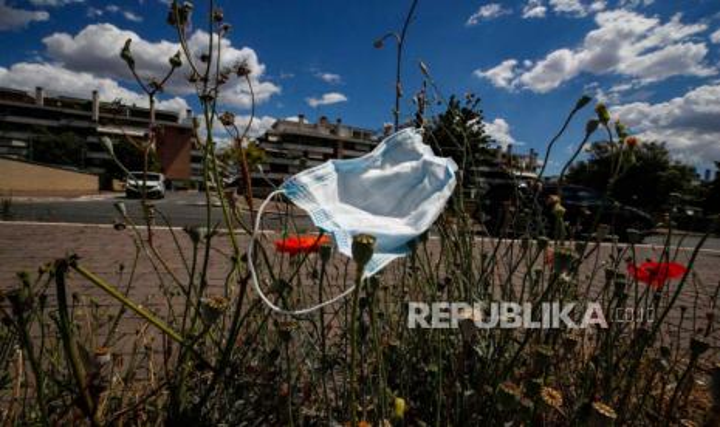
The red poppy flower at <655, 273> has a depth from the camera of 502 millimeters.
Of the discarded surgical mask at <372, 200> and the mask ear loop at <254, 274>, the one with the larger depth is the discarded surgical mask.
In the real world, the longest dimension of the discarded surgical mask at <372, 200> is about 204 millimeters.
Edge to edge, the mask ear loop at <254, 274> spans 85 millimeters.
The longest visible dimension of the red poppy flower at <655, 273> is 58 millimeters.
